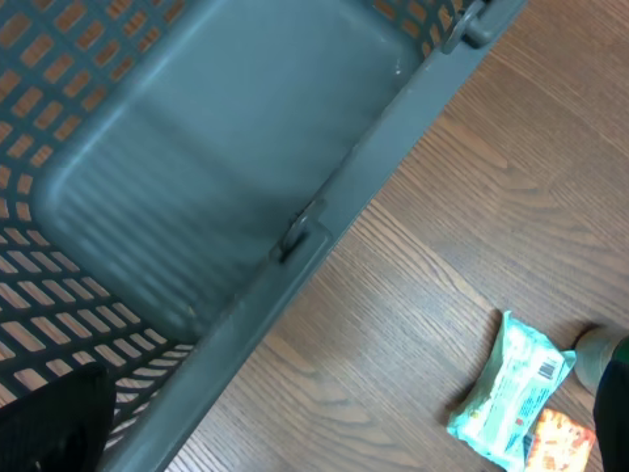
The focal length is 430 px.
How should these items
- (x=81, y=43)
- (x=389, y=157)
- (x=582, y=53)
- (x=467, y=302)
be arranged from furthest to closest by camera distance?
(x=582, y=53), (x=467, y=302), (x=81, y=43), (x=389, y=157)

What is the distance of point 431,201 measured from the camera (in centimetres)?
42.1

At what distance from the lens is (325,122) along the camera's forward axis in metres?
0.410

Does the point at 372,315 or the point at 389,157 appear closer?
the point at 389,157

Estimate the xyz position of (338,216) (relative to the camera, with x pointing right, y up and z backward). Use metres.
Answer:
(0.010, 0.007, -0.162)

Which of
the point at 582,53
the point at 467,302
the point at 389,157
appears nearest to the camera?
the point at 389,157

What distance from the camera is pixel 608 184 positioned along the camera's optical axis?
417 mm

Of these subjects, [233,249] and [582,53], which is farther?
[582,53]

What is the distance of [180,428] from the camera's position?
149 mm

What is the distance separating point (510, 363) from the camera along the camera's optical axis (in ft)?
1.224

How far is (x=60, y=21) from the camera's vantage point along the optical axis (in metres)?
0.328

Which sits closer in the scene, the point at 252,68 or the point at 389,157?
the point at 389,157

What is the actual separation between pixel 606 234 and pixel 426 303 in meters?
0.198

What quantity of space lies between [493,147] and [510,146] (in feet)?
0.059

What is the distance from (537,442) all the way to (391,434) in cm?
13.0

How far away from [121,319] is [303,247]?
0.857 ft

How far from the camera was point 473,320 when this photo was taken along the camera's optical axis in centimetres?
40.4

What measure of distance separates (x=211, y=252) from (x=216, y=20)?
0.229m

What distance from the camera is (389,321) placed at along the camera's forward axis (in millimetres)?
408

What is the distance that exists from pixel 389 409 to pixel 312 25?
14.98 inches

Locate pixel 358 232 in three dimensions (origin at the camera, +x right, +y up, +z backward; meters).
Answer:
(0.044, 0.003, -0.420)

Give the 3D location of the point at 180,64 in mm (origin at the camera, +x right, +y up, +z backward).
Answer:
(-129, 166, -420)

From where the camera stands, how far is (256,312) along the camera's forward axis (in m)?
0.153
